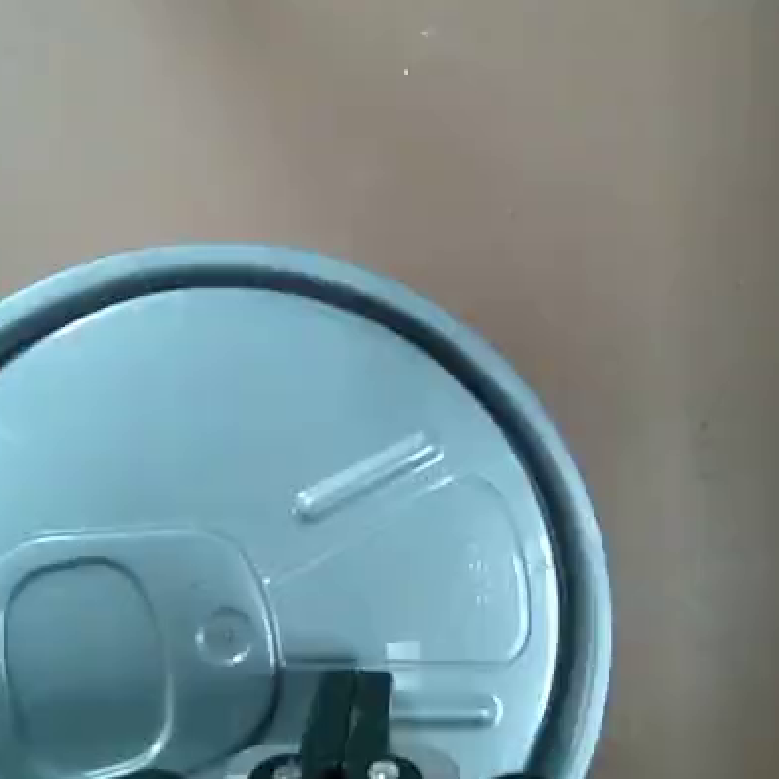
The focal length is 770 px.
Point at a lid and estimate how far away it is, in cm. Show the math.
Pixel: (213, 492)
Opposite edges: (183, 280), (240, 751)
Size in the image = sqrt((240 - 183)**2 + (751 - 280)**2) = 474 px
Physical size ~ 10.0 cm
Distance from the camera = focal length * physical size / size in the image = 770 * 10.0 / 474 = 16.2 cm
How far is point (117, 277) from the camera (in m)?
0.160
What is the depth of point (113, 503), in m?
0.156
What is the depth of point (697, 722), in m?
0.392
